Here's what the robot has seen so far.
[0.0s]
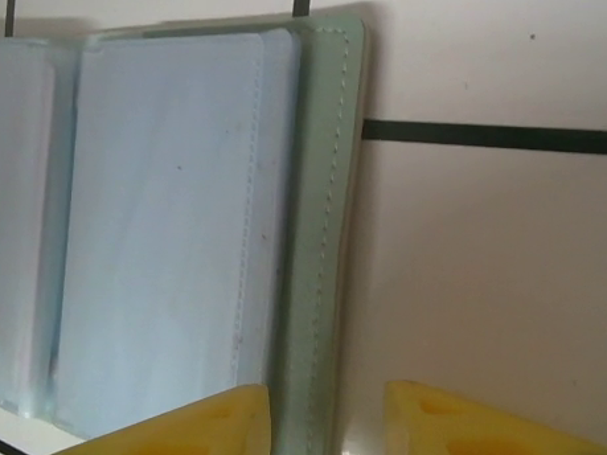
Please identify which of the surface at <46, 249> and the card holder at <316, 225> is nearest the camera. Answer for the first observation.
card holder at <316, 225>
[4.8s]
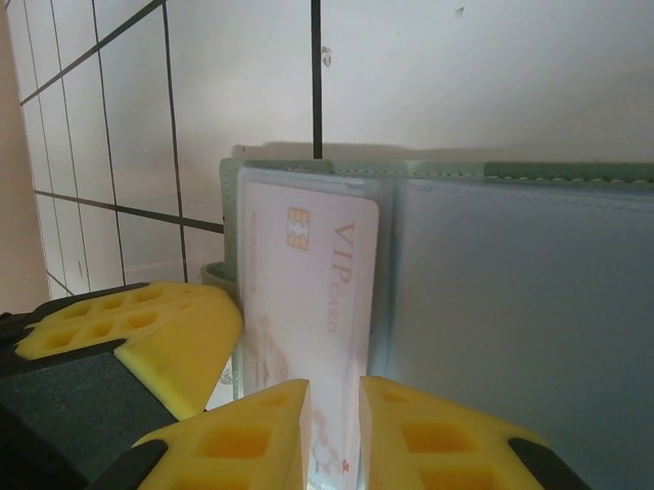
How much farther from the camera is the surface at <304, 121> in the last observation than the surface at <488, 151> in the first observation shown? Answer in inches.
1.3
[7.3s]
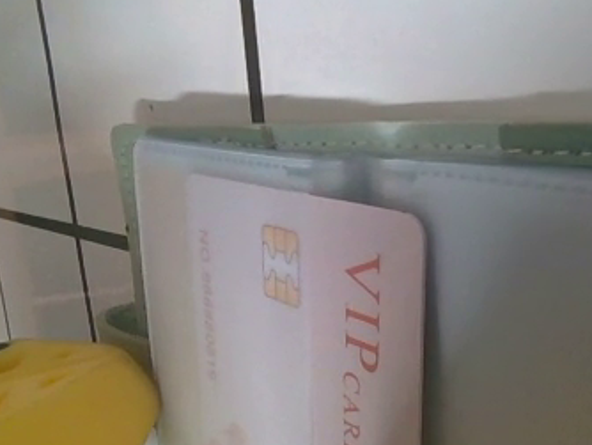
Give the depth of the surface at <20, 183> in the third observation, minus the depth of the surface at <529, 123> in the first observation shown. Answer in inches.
6.1
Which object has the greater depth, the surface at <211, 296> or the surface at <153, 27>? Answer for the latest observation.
surface at <153, 27>
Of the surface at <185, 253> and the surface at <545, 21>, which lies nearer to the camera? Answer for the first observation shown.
surface at <545, 21>
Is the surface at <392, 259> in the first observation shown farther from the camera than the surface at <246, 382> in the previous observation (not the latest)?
No
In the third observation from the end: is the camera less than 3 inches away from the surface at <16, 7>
No
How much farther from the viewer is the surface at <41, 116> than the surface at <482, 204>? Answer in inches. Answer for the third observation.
5.3
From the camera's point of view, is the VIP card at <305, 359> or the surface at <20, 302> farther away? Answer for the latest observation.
surface at <20, 302>
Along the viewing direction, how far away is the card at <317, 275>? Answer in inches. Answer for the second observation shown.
4.3
